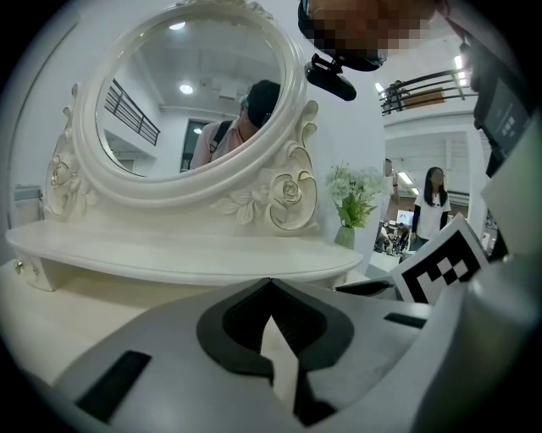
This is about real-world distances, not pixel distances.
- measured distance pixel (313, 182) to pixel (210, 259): 10 inches.
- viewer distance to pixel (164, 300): 6 inches.
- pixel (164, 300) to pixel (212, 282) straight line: 5 inches.
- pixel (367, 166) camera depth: 18 inches.
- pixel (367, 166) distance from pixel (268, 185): 19 inches.
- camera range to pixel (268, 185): 9 inches.
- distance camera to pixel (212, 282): 4 inches.
